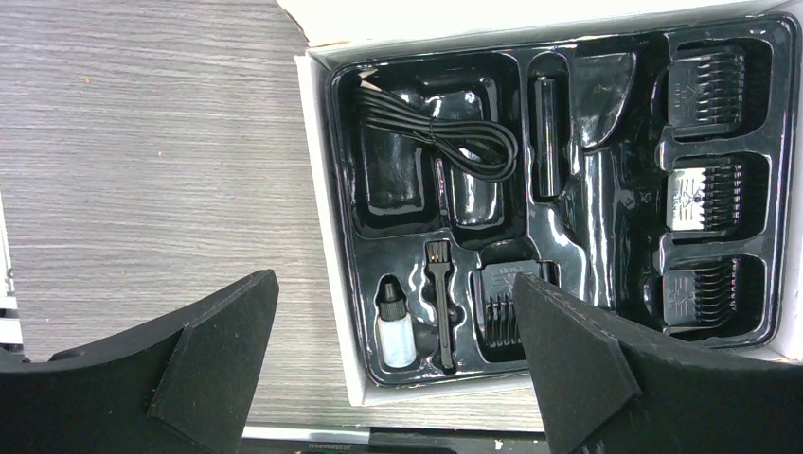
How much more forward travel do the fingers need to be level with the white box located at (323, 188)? 7.6 centimeters
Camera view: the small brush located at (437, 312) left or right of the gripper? right
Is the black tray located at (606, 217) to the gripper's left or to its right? right
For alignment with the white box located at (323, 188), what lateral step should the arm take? 3.8 centimeters to the left
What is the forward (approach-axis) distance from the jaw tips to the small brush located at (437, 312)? 3.6 centimeters
